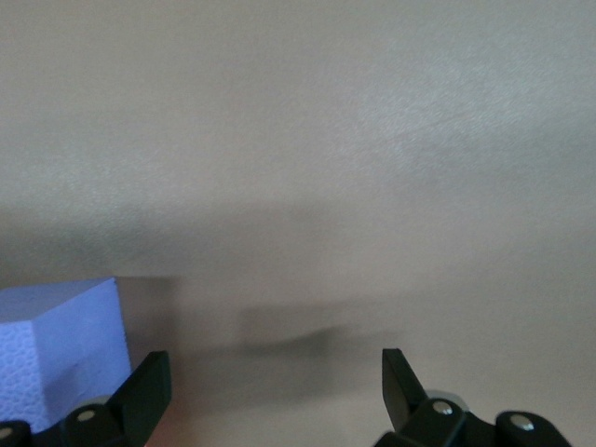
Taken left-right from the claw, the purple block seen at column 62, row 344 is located 0.087 m to the left.
